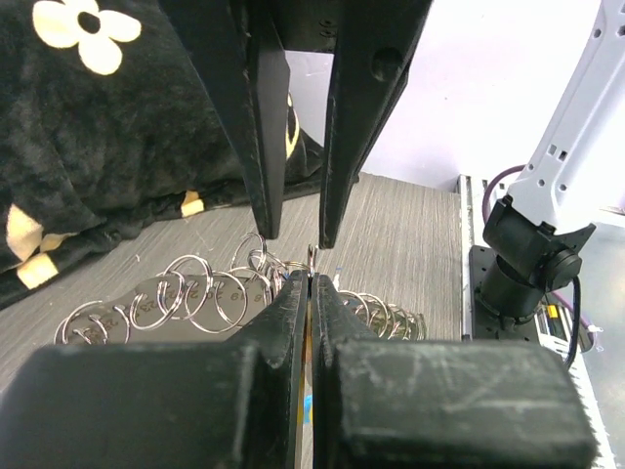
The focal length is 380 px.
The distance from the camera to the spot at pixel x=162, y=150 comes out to 45.9 centimetres.
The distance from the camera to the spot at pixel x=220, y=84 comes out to 10.9 centimetres.
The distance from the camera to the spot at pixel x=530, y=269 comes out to 36.4 centimetres.
